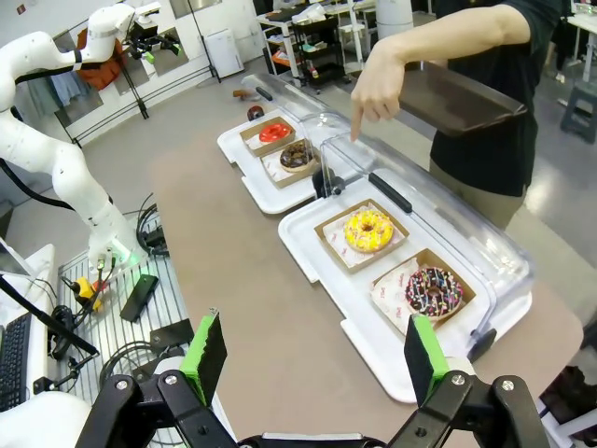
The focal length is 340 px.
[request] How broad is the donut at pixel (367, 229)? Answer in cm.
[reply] 9 cm
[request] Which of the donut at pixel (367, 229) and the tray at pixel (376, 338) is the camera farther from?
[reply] the donut
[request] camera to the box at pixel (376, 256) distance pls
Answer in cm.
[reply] 63 cm
